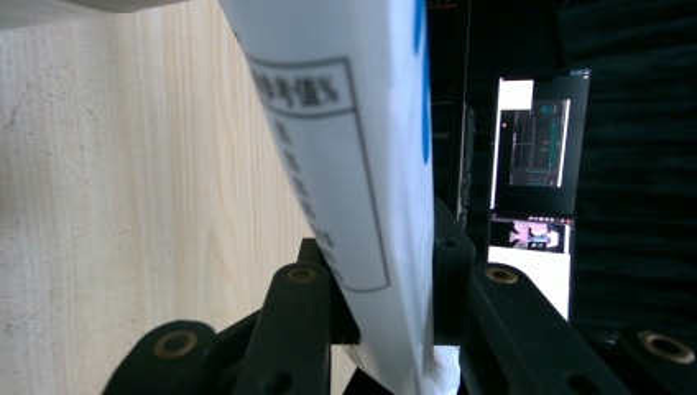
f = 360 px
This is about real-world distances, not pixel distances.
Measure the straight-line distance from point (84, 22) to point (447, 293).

18.3 cm

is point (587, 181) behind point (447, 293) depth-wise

yes

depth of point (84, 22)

15.4 cm

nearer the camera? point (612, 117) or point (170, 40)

point (170, 40)

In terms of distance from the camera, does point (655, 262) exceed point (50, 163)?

yes

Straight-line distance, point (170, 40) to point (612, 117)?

262.4 cm

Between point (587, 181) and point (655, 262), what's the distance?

68.1 cm

